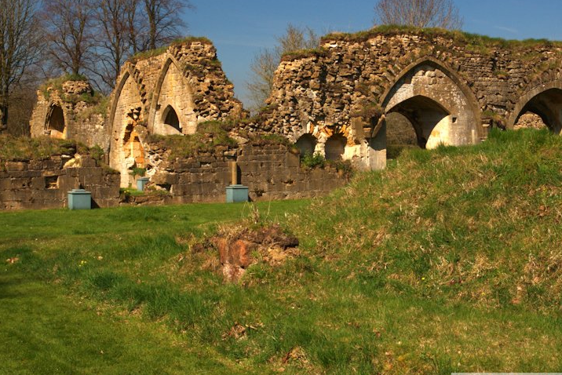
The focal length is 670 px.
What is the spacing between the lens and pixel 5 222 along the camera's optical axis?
42.2 feet

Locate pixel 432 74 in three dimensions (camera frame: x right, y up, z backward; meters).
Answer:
(4.74, 3.56, -20.81)

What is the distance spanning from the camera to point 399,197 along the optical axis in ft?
26.7

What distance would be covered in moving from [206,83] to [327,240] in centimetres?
1236

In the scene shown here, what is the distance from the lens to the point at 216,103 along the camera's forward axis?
1905cm

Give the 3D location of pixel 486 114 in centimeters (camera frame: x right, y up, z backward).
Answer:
(652, 231, -2115)

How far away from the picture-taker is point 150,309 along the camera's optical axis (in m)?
6.47

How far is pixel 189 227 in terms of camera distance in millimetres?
10900

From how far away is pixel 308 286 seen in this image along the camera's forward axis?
22.1 feet

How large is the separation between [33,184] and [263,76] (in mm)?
26336

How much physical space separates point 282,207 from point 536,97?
483 inches

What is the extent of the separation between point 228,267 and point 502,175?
129 inches

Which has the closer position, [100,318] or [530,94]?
[100,318]

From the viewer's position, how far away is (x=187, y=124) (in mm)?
21329

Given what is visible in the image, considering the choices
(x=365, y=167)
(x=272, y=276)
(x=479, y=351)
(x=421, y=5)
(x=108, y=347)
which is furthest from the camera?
(x=421, y=5)

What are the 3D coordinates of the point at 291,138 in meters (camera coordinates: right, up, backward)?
(0.31, 1.43, -19.35)

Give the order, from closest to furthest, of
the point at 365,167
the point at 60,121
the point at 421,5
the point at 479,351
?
the point at 479,351 → the point at 365,167 → the point at 60,121 → the point at 421,5

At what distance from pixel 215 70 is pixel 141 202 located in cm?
512

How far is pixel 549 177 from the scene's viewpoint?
283 inches

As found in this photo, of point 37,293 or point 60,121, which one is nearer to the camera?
point 37,293

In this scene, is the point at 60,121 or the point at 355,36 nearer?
the point at 355,36

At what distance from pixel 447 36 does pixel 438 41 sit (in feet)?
1.32

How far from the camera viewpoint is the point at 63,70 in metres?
42.9
